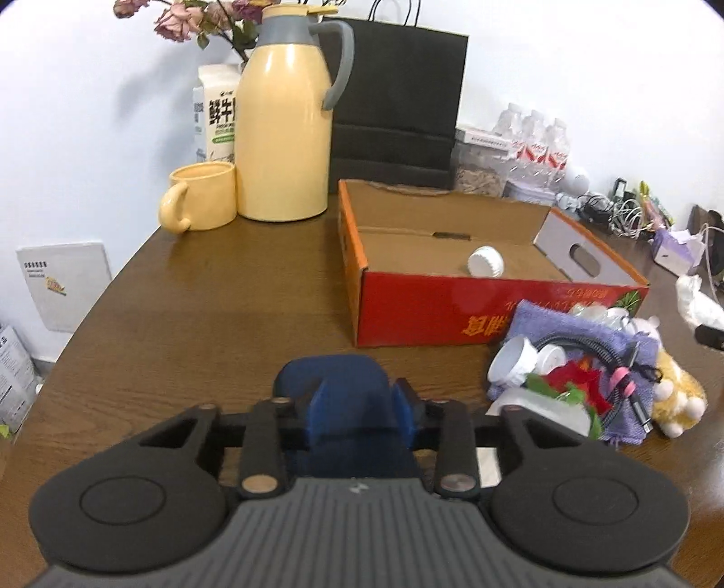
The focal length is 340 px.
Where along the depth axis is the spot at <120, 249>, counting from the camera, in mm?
Depth: 709 mm.
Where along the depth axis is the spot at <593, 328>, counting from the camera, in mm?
Depth: 227 mm.
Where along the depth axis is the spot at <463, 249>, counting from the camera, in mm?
Depth: 439 mm.
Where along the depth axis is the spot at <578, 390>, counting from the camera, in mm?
Depth: 168 mm.
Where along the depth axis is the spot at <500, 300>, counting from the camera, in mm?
Depth: 250 mm.
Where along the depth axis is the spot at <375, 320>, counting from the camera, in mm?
Depth: 249 mm.
